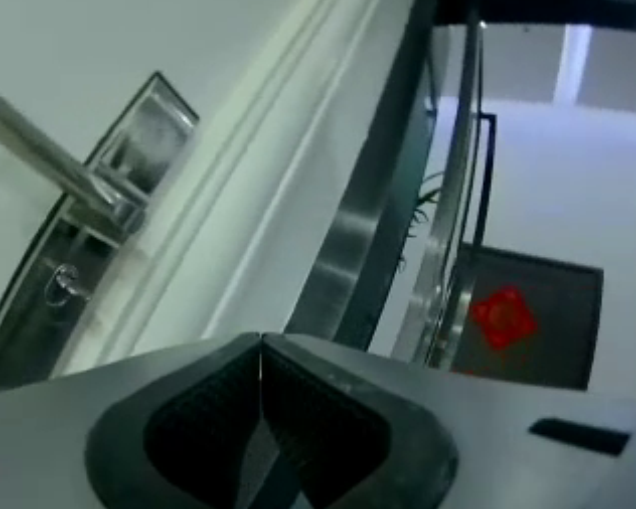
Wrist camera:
deeper of the spot at 23,222 and the spot at 514,77	The spot at 514,77
nearest to cam (the spot at 369,224|the spot at 105,336)	The spot at 105,336
the spot at 506,107 observed depth	347.3 cm
camera depth of the spot at 218,355	9.4 cm
